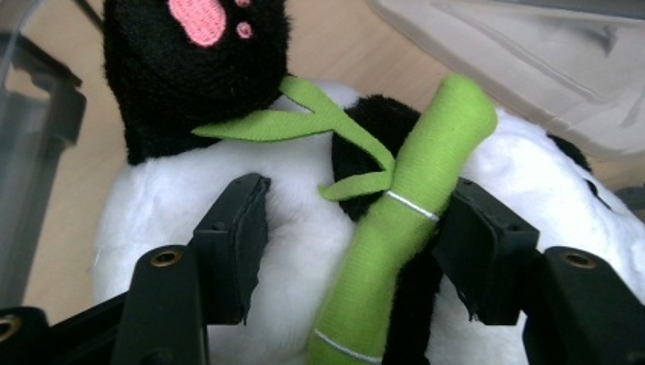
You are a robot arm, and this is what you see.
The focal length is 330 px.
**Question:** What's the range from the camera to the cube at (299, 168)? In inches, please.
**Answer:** This image doesn't seem to have a cube in it.

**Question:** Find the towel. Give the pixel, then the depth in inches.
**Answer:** I can't find the towel in this picture.

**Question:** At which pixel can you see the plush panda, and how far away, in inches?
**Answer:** (305, 228), 3.8 inches

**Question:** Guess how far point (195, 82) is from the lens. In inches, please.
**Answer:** In this image, the depth of point (195, 82) is roughly 3.4 inches.

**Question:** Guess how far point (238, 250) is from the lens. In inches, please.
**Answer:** The depth of point (238, 250) is 2.7 inches.

